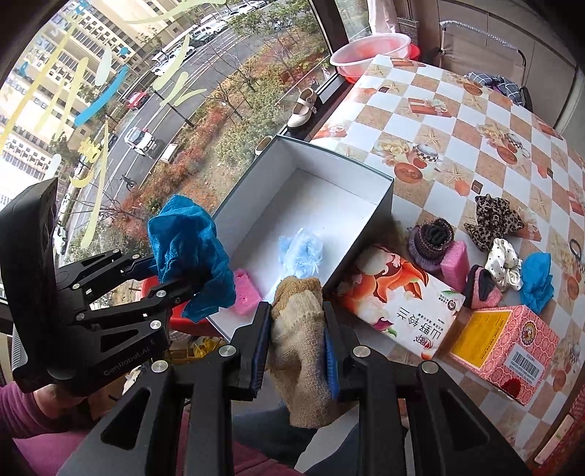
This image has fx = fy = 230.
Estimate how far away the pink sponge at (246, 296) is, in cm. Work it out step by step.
True size ≈ 6.5 cm
Edge pixels: (245, 315), (248, 276)
Size in the image = √((248 - 245)² + (315 - 276)²) = 39 px
Distance = focal length · true size / size in the image = 230 · 6.5 / 39 = 38.3 cm
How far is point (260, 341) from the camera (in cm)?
8.7
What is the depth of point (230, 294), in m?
0.177
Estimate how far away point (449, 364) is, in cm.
24.2
